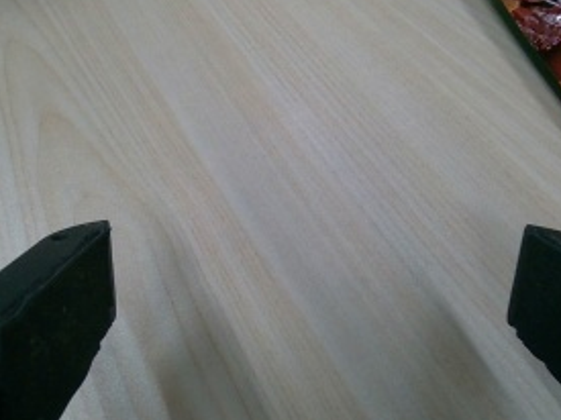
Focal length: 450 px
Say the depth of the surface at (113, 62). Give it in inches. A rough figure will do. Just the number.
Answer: 6
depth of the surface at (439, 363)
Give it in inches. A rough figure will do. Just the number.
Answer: 4
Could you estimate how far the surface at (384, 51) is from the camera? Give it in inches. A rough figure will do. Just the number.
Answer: 6
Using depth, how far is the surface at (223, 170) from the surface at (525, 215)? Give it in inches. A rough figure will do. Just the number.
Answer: 4
